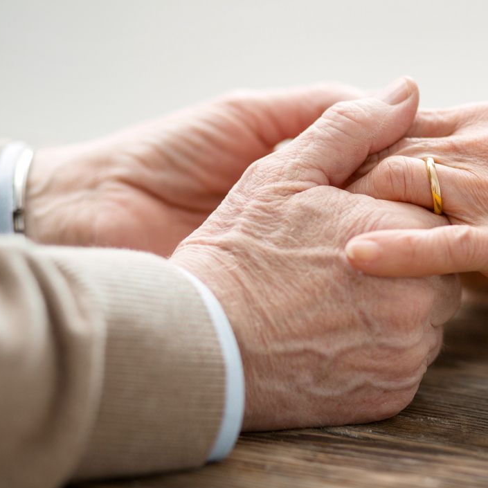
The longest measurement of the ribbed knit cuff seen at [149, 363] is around 83 mm.
